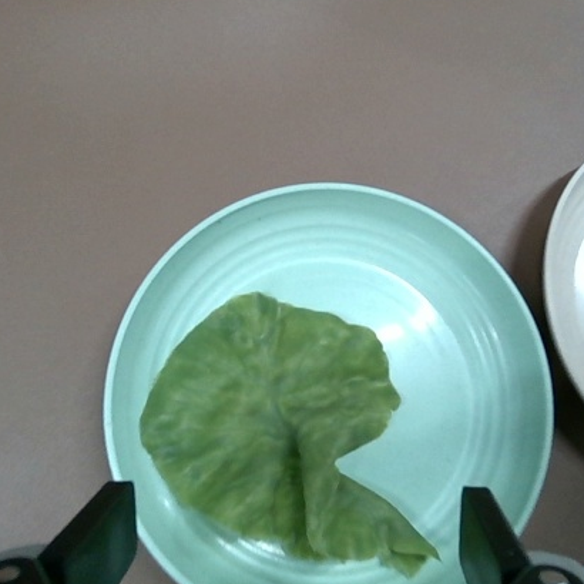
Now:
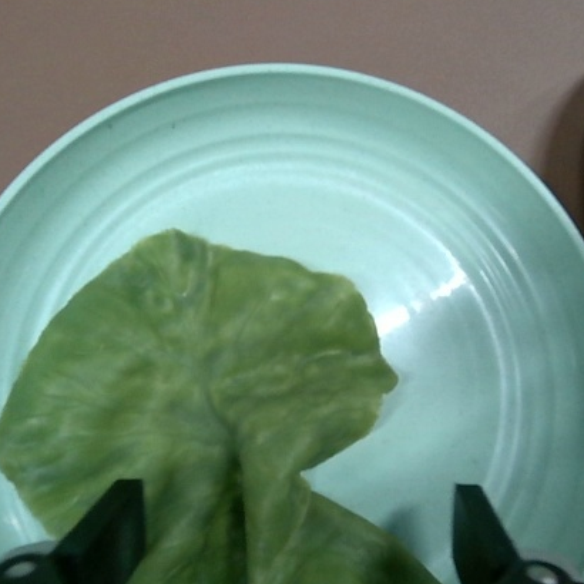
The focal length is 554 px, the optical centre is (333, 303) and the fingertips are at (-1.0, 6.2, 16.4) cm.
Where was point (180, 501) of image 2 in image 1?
[257, 474]
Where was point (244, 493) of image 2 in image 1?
[302, 471]
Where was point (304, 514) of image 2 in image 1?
[336, 487]
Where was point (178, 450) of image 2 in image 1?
[256, 441]
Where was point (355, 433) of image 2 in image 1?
[373, 435]
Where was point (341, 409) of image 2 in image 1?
[365, 420]
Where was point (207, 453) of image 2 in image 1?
[275, 444]
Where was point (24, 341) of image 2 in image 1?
[157, 362]
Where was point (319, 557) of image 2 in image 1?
[346, 514]
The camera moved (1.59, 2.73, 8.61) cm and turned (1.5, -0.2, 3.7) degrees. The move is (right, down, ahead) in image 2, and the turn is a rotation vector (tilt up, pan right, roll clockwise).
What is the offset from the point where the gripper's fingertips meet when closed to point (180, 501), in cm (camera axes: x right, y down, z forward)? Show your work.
In image 1: (257, 474)
Lens distortion: small
Without the rotation = (257, 474) rotated by (-1.5, 0.2, -3.7) degrees = (270, 494)
Disparity in x = 270 - 180 = 90 px
Pixels from centre = 270 - 333 = -63 px
Depth = (focal length * move right - pixels from centre * move ahead) / disparity = (554 * 1.59 - (-63) * 8.61) / 90 = (880.86 - (-542.43)) / 90 = 1423.29 / 90 = 15.8 cm
Right of the camera = (x - centre x) * depth / focal length = (180 - 333) * 15.8 / 554 = -4.4 cm
Down from the camera = (y - centre y) * depth / focal length = (501 - 303) * 15.8 / 554 = 5.6 cm
Offset = (right, down, depth) - fingertips = (-4.4, 5.6, 15.8) - (-1.0, 6.2, 16.4) = (-3.4, -0.6, -0.6) cm
Between the fingers? maybe
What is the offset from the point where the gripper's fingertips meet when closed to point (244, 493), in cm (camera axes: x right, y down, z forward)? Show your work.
In image 1: (302, 471)
Lens distortion: small
Without the rotation = (302, 471) rotated by (-1.5, 0.2, -3.7) degrees = (315, 489)
Disparity in x = 315 - 244 = 71 px
Pixels from centre = 315 - 333 = -18 px
Depth = (focal length * move right - pixels from centre * move ahead) / disparity = (554 * 1.59 - (-18) * 8.61) / 71 = (880.86 - (-154.98)) / 71 = 1035.84 / 71 = 14.6 cm
Right of the camera = (x - centre x) * depth / focal length = (244 - 333) * 14.6 / 554 = -2.3 cm
Down from the camera = (y - centre y) * depth / focal length = (493 - 303) * 14.6 / 554 = 5.0 cm
Offset = (right, down, depth) - fingertips = (-2.3, 5.0, 14.6) - (-1.0, 6.2, 16.4) = (-1.3, -1.2, -1.8) cm
Between the fingers? maybe
